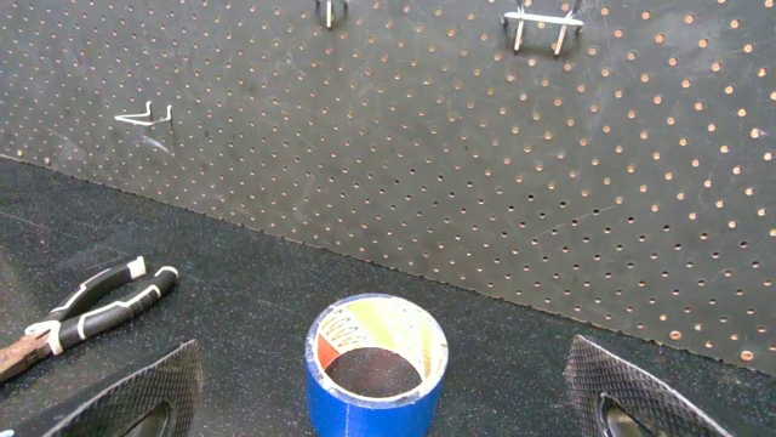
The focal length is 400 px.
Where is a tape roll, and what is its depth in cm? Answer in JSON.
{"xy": [376, 345], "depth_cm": 30.6}
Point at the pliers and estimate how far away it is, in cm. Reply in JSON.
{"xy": [70, 323], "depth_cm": 28.2}
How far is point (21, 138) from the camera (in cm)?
51.6
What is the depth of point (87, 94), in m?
0.450
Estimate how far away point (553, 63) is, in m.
0.295
